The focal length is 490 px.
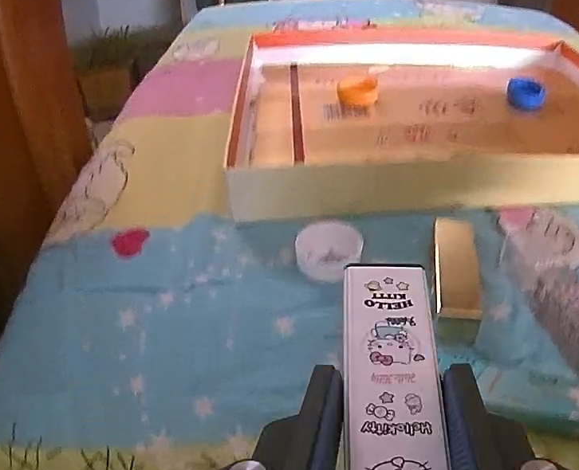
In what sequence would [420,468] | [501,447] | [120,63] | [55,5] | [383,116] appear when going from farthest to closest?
1. [120,63]
2. [383,116]
3. [55,5]
4. [420,468]
5. [501,447]

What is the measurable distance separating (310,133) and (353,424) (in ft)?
0.769

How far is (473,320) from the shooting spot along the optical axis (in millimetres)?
179

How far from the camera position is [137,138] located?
0.332 m

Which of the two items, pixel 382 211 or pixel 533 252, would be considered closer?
pixel 533 252

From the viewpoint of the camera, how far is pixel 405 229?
24.2 cm

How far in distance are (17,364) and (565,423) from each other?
22.3 centimetres

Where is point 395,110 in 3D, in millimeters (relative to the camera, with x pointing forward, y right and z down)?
(333, 73, -89)

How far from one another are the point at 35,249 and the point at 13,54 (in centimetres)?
11.1

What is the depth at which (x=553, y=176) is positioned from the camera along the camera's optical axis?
0.237 metres

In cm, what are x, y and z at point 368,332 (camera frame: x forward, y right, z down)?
(12.6, 2.0, 2.6)

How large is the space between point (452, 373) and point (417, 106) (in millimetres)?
266

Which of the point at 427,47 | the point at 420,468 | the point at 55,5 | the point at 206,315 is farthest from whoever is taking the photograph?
the point at 427,47

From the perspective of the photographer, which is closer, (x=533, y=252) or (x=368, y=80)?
(x=533, y=252)

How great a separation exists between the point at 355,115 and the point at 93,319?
0.217 meters

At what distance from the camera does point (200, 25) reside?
0.579 meters

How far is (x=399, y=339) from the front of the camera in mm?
123

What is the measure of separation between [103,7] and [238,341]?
2.102 metres

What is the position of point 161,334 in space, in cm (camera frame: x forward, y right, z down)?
(19.8, -5.5, 4.0)

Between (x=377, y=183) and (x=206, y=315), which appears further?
(x=377, y=183)

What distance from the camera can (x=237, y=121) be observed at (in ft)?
0.946

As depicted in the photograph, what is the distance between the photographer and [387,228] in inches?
9.58

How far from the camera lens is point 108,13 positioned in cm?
186.7
